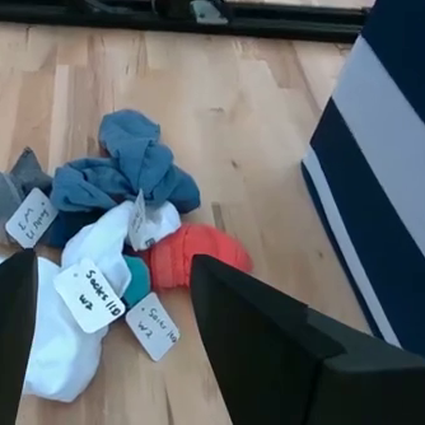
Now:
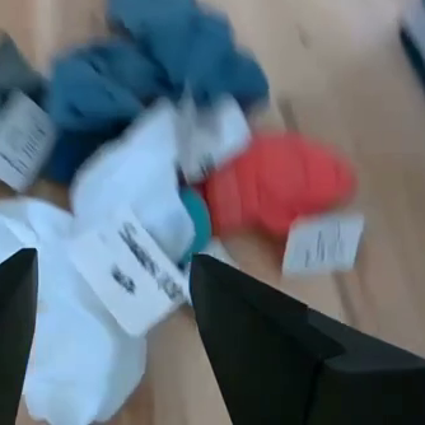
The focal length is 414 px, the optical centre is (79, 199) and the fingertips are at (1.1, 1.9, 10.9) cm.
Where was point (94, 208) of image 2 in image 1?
[73, 260]
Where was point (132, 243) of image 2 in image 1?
[94, 281]
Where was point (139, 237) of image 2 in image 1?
[98, 278]
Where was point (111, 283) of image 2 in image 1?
[79, 303]
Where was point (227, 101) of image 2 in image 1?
[167, 204]
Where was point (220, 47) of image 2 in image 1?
[164, 170]
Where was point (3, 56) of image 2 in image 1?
[25, 161]
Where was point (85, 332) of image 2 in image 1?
[60, 333]
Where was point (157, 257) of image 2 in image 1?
[108, 291]
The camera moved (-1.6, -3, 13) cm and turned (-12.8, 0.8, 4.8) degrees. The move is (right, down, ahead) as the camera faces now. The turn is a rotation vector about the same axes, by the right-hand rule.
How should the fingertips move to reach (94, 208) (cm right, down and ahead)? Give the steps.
Match in image 1: (73, 260)
Lens distortion: small
Corrected for the turn = (73, 260) rotated by (12.8, -0.8, -4.8) degrees = (68, 168)
Parallax in y = 168 - 208 = -40 px
Pixels from centre = 168 - 199 = -31 px
Depth = (focal length * move down - pixels from centre * move ahead) / parallax = (414 * (-3) - (-31) * 13) / (-40) = (-1242 - (-403)) / (-40) = -839 / (-40) = 21.0 cm
Right of the camera = (x - centre x) * depth / focal length = (94 - 79) * 21.0 / 414 = 0.8 cm
Down from the camera = (y - centre y) * depth / focal length = (208 - 199) * 21.0 / 414 = 0.5 cm
Offset = (right, down, depth) - fingertips = (0.8, 0.5, 21.0) - (1.1, 1.9, 10.9) = (-0.3, -1.4, 10.1) cm
Is that point where the fingertips would close? no
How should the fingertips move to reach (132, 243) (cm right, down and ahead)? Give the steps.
Match in image 1: (94, 281)
Lens distortion: small
Corrected for the turn = (94, 281) rotated by (12.8, -0.8, -4.8) degrees = (91, 186)
Parallax in y = 186 - 243 = -57 px
Pixels from centre = 186 - 199 = -13 px
Depth = (focal length * move down - pixels from centre * move ahead) / parallax = (414 * (-3) - (-13) * 13) / (-57) = (-1242 - (-169)) / (-57) = -1073 / (-57) = 18.8 cm
Right of the camera = (x - centre x) * depth / focal length = (132 - 79) * 18.8 / 414 = 2.4 cm
Down from the camera = (y - centre y) * depth / focal length = (243 - 199) * 18.8 / 414 = 2.0 cm
Offset = (right, down, depth) - fingertips = (2.4, 2.0, 18.8) - (1.1, 1.9, 10.9) = (1.3, 0.1, 7.9) cm
Is that point where the fingertips would close? no
